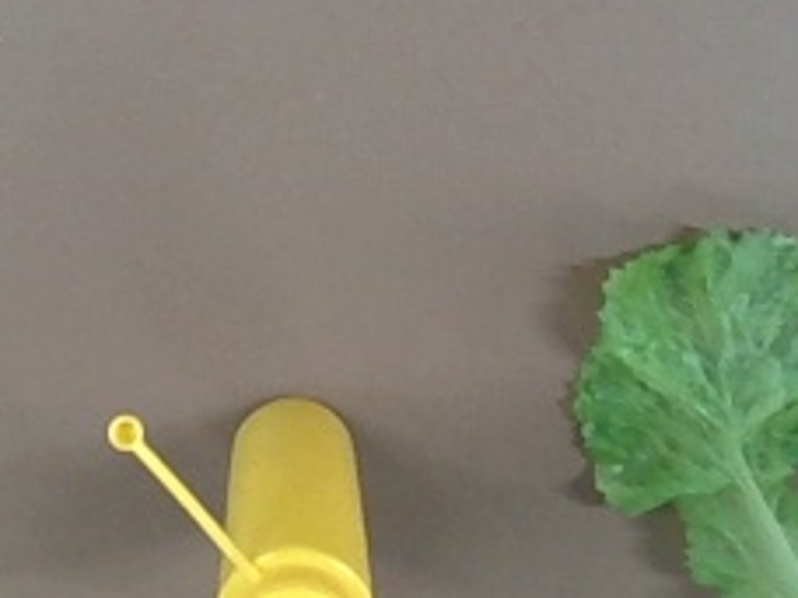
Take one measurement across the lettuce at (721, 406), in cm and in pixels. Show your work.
Real size ≈ 13.9 cm
Opposite edges: (715, 588), (727, 232)
Apparent size = √((727 − 715)² + (588 − 232)²) = 356 px
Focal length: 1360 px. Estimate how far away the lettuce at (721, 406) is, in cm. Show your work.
Depth = focal length × real size ÷ apparent size = 1360 × 13.9 ÷ 356 = 53.1 cm
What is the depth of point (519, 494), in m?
0.541
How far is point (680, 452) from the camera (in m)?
0.518
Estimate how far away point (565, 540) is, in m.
0.544
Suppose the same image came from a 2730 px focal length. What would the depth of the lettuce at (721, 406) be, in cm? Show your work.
Depth = focal length × real size ÷ apparent size = 2730 × 13.9 ÷ 356 = 106.6 cm
